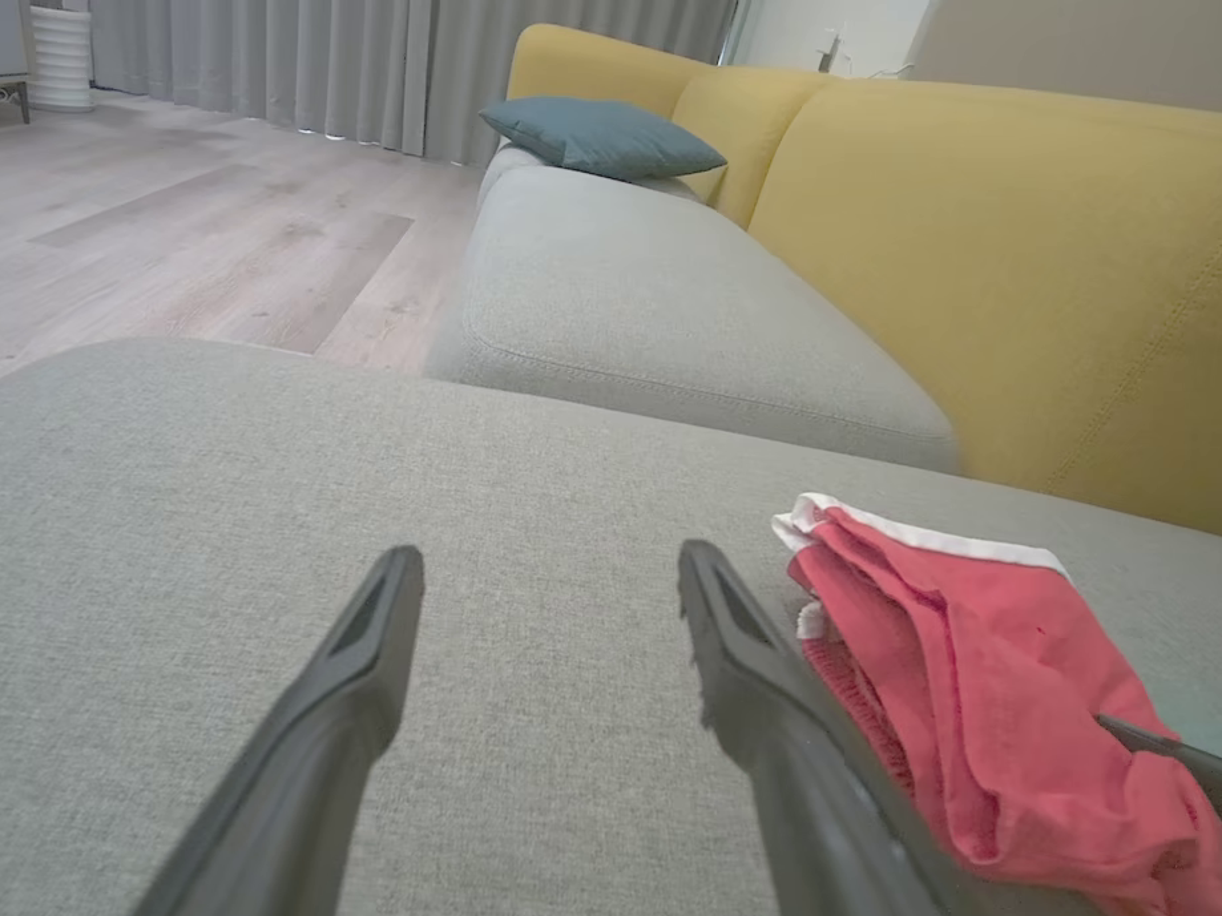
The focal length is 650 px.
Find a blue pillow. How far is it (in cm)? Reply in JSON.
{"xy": [601, 134], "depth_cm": 154.0}
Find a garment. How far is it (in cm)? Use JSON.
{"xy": [972, 665], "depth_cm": 19.1}
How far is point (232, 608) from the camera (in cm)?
23.3
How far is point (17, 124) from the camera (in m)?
2.260
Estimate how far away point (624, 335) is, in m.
0.639
